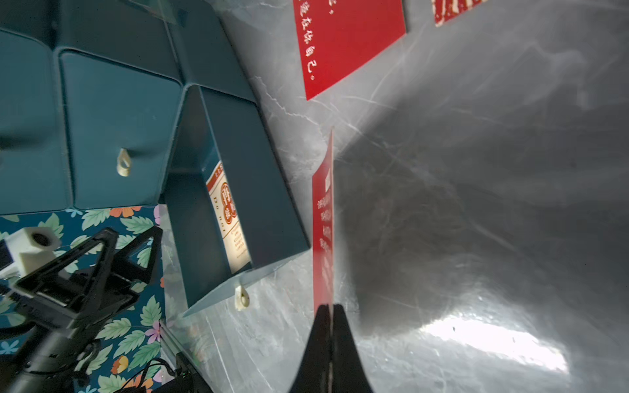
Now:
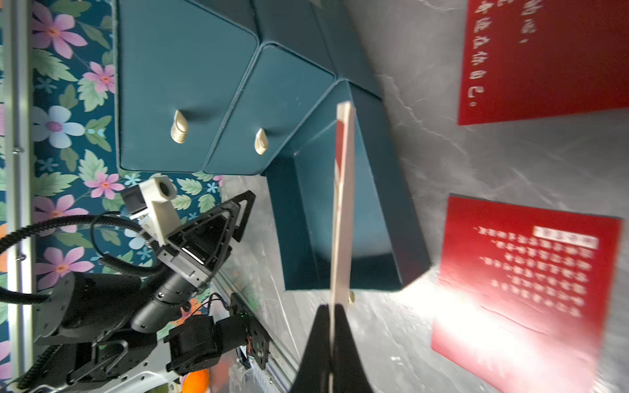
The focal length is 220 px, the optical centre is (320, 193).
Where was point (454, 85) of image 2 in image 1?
[298, 66]
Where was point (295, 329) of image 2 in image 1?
[232, 372]
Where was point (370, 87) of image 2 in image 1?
[232, 89]
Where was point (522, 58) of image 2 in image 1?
[333, 26]
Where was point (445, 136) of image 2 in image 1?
[301, 114]
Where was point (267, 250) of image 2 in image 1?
hidden
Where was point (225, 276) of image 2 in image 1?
[173, 335]
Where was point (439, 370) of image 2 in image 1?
hidden
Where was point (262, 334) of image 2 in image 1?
[205, 391]
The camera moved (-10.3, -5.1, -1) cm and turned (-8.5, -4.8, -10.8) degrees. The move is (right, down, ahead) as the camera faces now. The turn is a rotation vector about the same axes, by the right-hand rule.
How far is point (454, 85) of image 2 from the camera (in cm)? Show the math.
In image 1: (298, 66)
Lens distortion: small, but non-square pixels can throw off triangulation
Depth by eye ≈ 20.2 cm
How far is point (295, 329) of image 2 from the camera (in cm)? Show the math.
In image 1: (232, 372)
Lens distortion: small, but non-square pixels can throw off triangulation
Depth by eye ≈ 38.5 cm
